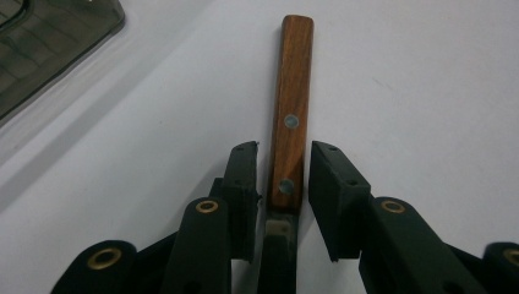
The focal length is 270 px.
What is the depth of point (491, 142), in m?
0.123
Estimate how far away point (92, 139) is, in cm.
11.8
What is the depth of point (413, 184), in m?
0.114
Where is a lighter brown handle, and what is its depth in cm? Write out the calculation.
Location: (293, 88)
Edge pixels: (275, 113), (306, 115)
Apparent size = sqrt((306 - 275)**2 + (115 - 113)**2) = 31 px
Real size ~ 1.2 cm
Distance from the camera = focal length * real size / apparent size = 270 * 1.2 / 31 = 10.5 cm
